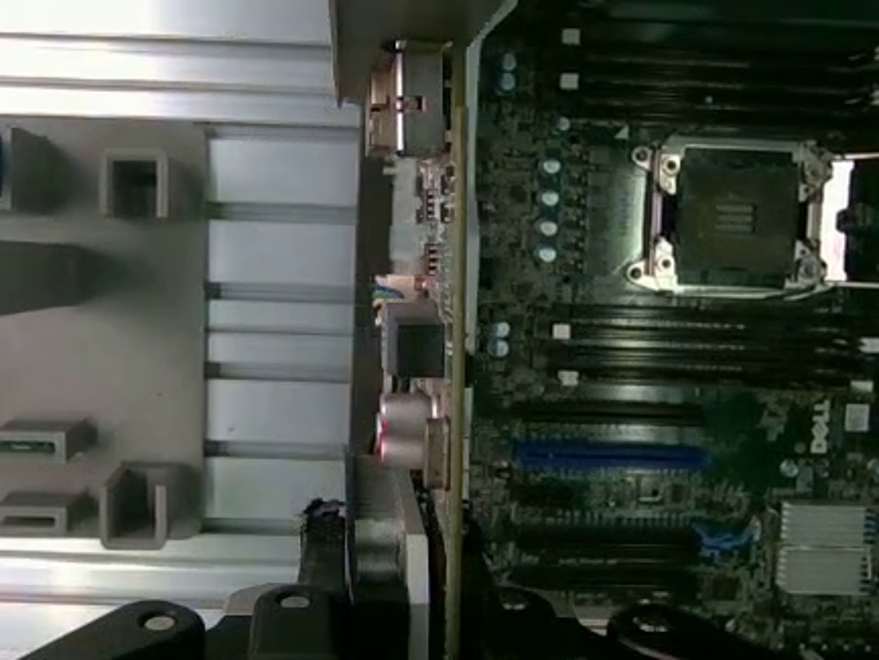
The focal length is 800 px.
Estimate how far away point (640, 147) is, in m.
0.379
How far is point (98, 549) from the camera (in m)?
0.407
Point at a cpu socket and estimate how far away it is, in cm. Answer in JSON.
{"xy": [731, 208], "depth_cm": 38.0}
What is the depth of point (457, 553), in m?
0.113
